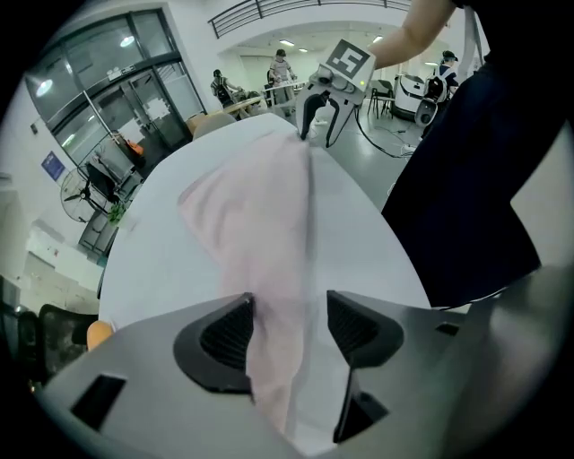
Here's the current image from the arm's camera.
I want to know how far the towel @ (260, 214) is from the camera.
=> 18.6 centimetres
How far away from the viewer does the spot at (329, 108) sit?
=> 257.5 centimetres
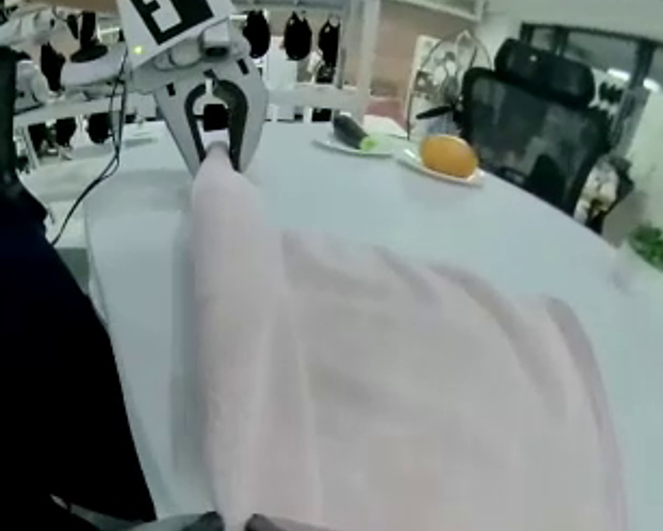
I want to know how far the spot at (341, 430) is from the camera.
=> 14.9 centimetres
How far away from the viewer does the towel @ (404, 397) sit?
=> 17.4 centimetres
